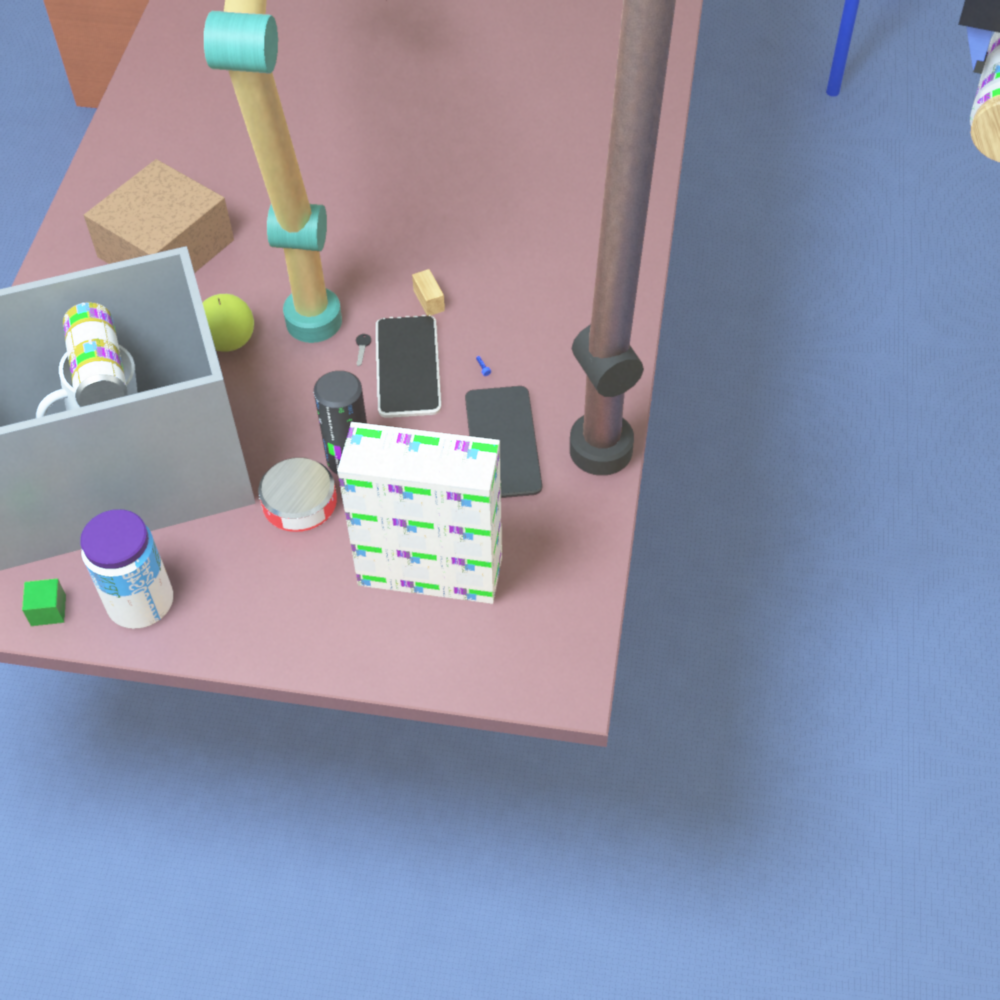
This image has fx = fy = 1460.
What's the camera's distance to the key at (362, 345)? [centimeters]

180 centimetres

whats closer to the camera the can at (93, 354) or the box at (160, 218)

The can

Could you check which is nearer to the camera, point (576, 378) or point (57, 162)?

Point (576, 378)

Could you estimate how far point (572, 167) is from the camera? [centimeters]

198 centimetres

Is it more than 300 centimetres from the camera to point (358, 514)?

No

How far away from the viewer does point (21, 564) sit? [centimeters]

162 centimetres

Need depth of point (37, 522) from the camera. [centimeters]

157 centimetres

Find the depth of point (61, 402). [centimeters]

171 centimetres

